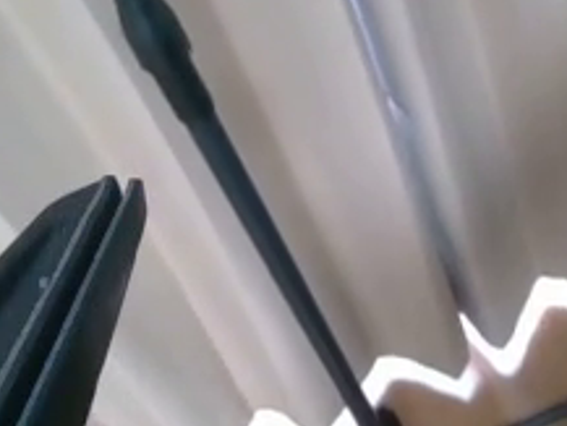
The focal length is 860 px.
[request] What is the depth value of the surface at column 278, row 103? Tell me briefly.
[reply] 33.5 inches, roughly.
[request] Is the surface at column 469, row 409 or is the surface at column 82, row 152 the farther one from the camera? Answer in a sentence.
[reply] The surface at column 469, row 409 is farther.
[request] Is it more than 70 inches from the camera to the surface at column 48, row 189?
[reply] no
